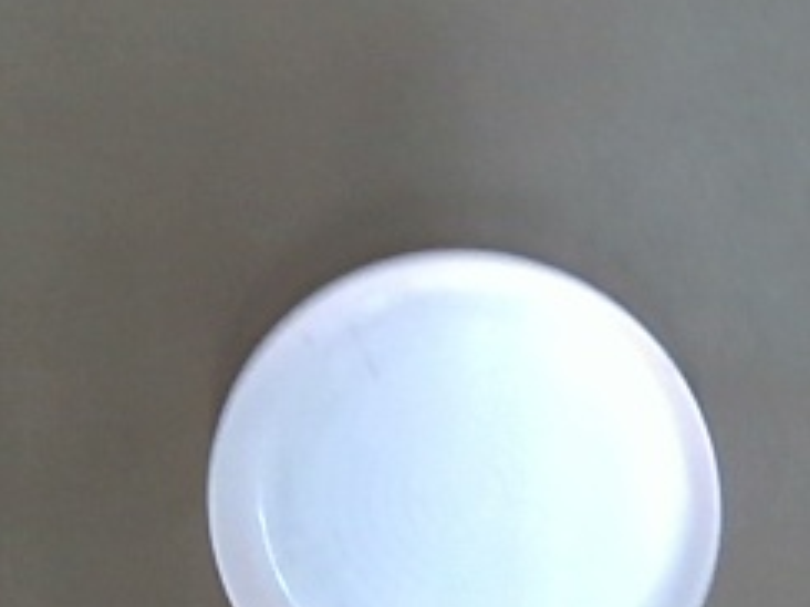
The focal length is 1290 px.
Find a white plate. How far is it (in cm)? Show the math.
Pixel: (463, 469)
Edges: (210, 504), (718, 504)
Apparent span = 718 − 210 = 508 px
Actual span ≈ 18.8 cm
Depth = focal length × actual span ÷ apparent span = 1290 × 18.8 ÷ 508 = 47.7 cm
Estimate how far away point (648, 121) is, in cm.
47.0
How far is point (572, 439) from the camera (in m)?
0.477
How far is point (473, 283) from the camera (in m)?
0.467
